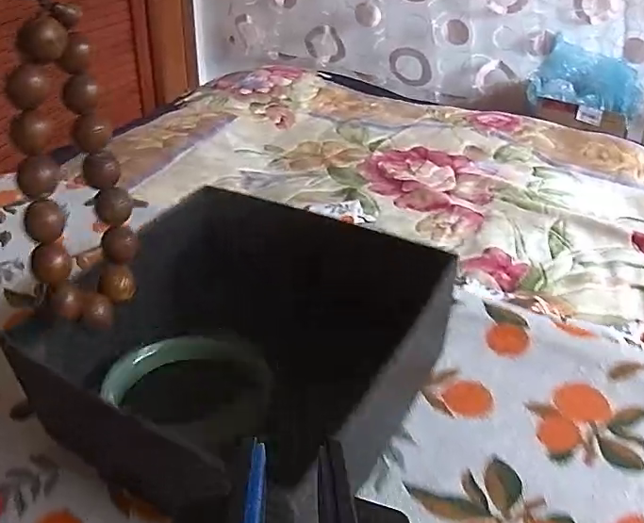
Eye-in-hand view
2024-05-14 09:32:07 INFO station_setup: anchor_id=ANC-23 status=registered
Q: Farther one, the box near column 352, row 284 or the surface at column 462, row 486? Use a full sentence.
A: Looking at the box near column 352, row 284 and the surface at column 462, row 486, the one further back is the box near column 352, row 284.
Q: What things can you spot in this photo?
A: A dark open box, a pale green ring, a string of brown beads, floral and orange-fruit fabrics, a blue plastic bag and the tips of a gripper.
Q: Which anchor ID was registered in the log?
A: ANC-23
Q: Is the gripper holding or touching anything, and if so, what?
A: Nothing is clearly held between its tips.
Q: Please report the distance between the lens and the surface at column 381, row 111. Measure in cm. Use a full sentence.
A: From the viewpoint of this photo, the surface at column 381, row 111 is 132.4 centimeters away.
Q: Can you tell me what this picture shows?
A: A gripper's view of an open dark box with a green bangle-like ring inside and a loop of brown beads at its left side, set on fruit-print fabric with a floral cloth behind.
